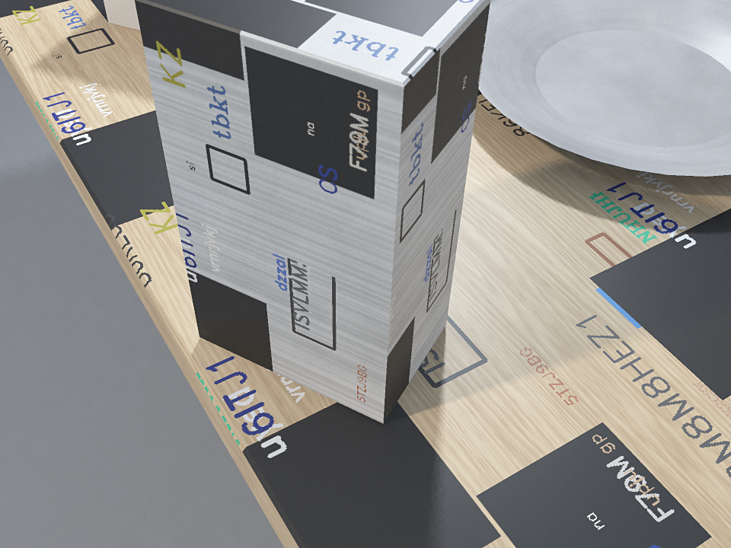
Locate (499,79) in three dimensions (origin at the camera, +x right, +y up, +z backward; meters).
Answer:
(0.081, 0.118, -0.512)

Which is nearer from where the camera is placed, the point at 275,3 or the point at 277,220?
the point at 275,3

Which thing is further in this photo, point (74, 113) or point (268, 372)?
point (74, 113)

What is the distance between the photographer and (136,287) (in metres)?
0.436

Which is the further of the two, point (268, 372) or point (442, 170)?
point (268, 372)

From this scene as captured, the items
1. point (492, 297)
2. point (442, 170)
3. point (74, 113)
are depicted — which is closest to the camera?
point (442, 170)

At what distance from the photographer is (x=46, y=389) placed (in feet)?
4.163

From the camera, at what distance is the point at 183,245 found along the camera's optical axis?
34.3 centimetres

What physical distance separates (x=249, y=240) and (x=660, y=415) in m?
0.191

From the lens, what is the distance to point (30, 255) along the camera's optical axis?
1464 mm

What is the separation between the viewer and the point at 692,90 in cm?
52.7

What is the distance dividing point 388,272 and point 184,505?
0.942m

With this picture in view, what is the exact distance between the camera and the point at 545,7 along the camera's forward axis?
1.891ft

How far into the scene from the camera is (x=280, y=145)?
0.906 ft

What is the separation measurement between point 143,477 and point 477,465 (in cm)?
92.1

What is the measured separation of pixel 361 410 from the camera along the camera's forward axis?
0.358 metres

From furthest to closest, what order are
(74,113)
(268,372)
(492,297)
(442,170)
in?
(74,113)
(492,297)
(268,372)
(442,170)

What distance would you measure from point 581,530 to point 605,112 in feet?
0.909

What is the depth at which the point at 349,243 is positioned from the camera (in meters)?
0.291

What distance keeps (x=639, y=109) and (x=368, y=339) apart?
0.924ft

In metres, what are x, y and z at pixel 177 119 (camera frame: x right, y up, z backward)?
(-0.065, 0.054, -0.294)

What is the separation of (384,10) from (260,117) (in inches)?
2.04

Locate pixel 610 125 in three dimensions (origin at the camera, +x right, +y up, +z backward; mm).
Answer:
(145, 88, -500)
